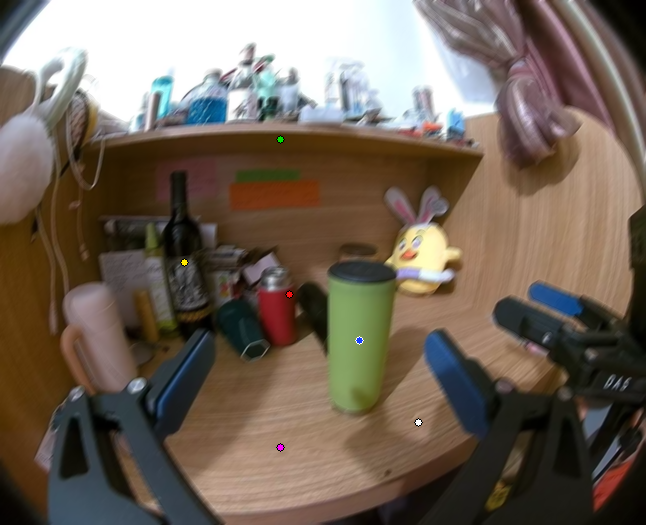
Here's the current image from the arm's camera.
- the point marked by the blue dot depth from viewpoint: 22.3 centimeters
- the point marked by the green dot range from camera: 37.5 centimeters
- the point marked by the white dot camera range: 23.9 centimeters
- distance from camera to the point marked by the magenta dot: 21.4 centimeters
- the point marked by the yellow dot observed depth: 34.9 centimeters
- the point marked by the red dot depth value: 38.7 centimeters
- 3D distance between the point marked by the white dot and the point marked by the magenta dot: 16.1 centimeters
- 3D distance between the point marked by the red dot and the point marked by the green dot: 25.3 centimeters
